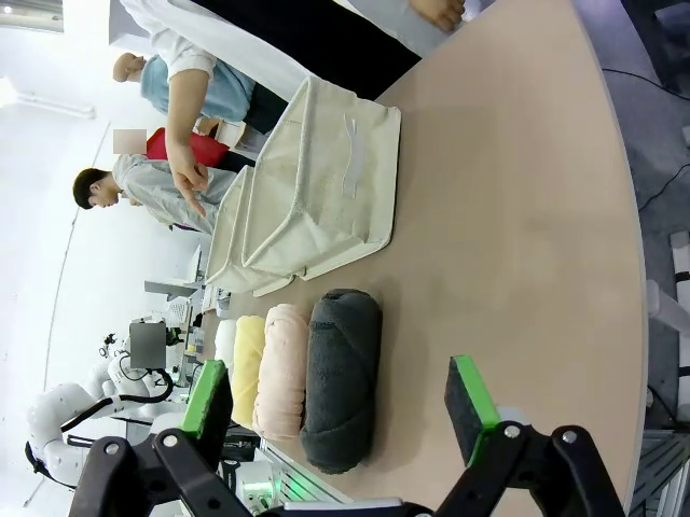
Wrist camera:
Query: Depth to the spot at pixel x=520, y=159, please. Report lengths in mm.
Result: approximately 324 mm
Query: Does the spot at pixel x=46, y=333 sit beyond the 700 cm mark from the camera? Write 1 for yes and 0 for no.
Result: 0
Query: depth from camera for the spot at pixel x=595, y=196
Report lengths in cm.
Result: approximately 24.9 cm
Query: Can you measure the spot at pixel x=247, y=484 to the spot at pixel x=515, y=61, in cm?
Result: approximately 109.9 cm
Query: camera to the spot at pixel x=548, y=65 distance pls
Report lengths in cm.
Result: approximately 30.5 cm
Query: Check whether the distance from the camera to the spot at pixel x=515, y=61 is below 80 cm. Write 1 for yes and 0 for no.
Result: 1
